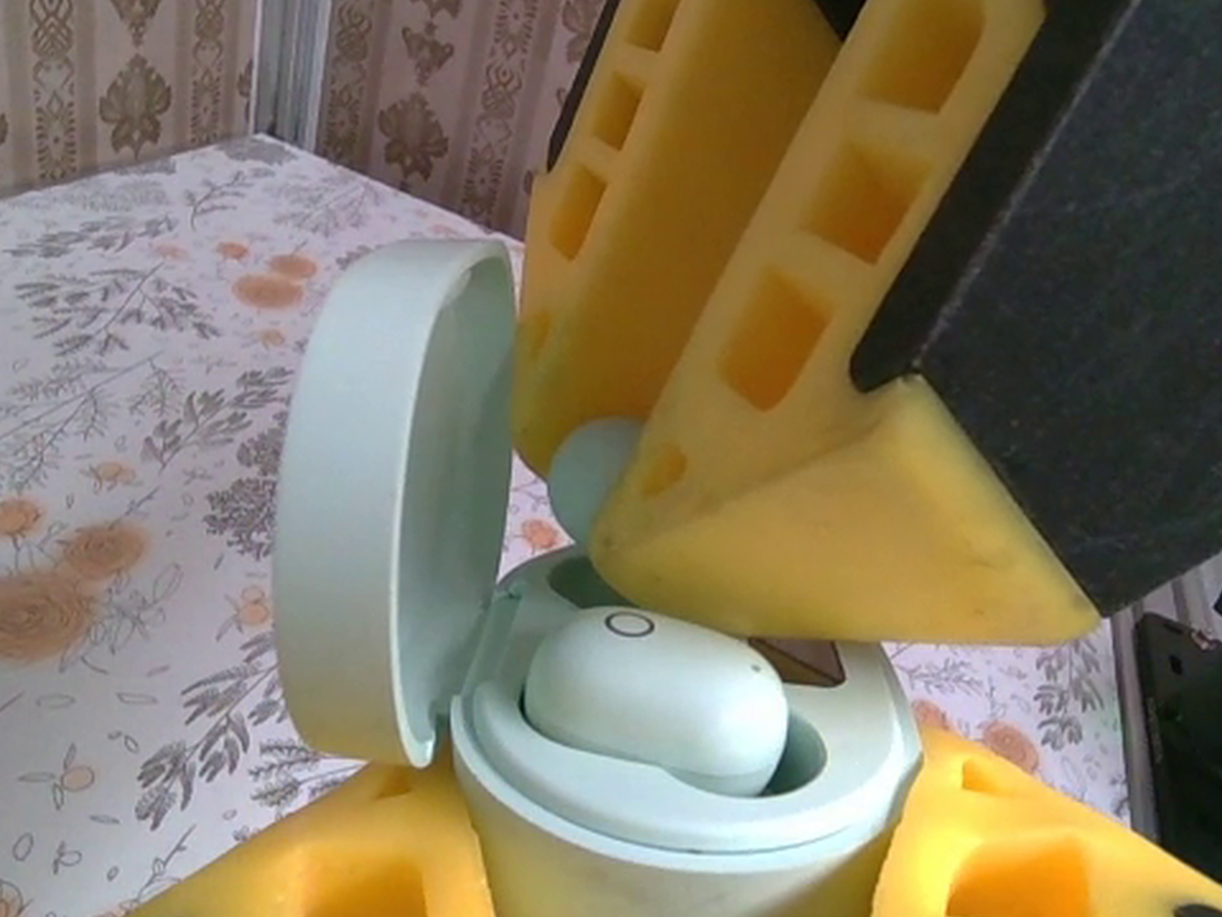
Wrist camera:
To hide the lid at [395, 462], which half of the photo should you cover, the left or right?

Left

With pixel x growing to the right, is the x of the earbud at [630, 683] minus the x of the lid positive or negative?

Positive

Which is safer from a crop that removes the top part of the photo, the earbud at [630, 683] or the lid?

The earbud

